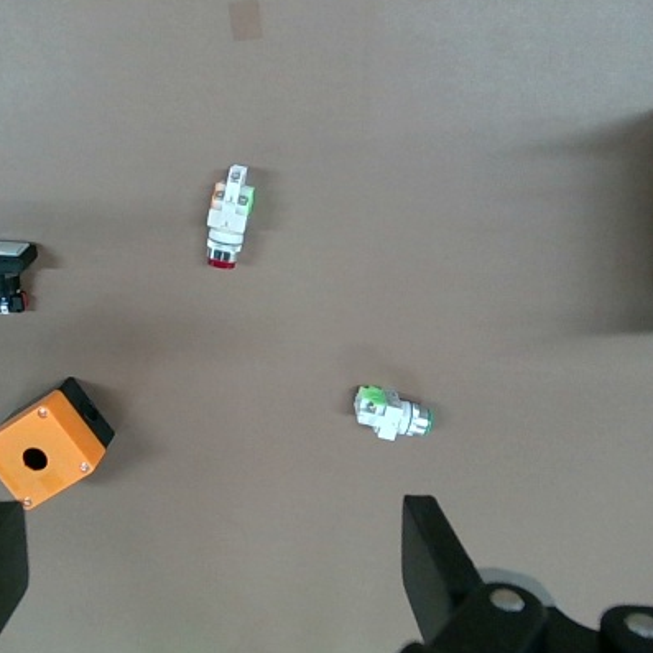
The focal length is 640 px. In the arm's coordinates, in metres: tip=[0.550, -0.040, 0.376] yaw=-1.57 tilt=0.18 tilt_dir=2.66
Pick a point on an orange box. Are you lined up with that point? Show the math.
Orange box: at (53, 441)
Spot straight below the gripper: (284, 232)
Error right in the picture ≈ -0.191 m
Error up in the picture ≈ -0.165 m
Picture right, in the arm's axes = (cos(yaw), sin(yaw)) = (cos(-1.57), sin(-1.57)) = (0.001, -1.000)
Picture up, in the arm's axes = (-sin(yaw), cos(yaw)) = (1.000, 0.001)
Move = error right × picture right + error up × picture up = -0.191 × (0.001, -1.000) + (-0.165) × (1.000, 0.001) = (-0.165, 0.191) m
Target = tip + move = (0.550, -0.040) + (-0.165, 0.191) = (0.385, 0.151) m
Distance to move = √((-0.165)² + 0.191²) = 0.252 m
Lined up (within 0.02 m)? 0.252 ≥ 0.02, so no
